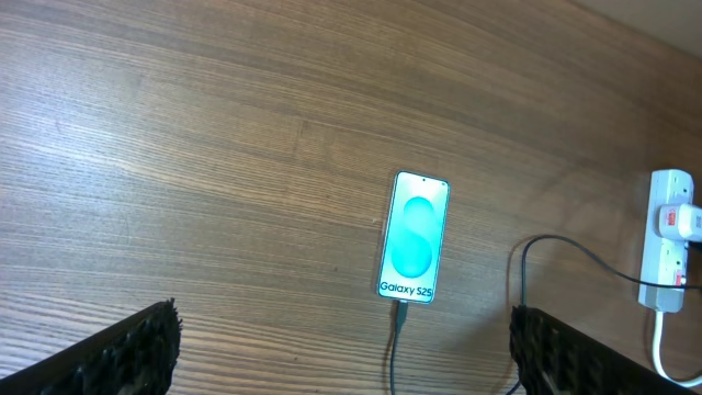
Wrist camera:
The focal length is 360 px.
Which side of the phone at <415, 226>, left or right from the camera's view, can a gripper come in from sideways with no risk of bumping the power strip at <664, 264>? left
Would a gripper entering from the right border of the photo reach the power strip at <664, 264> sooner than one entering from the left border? yes
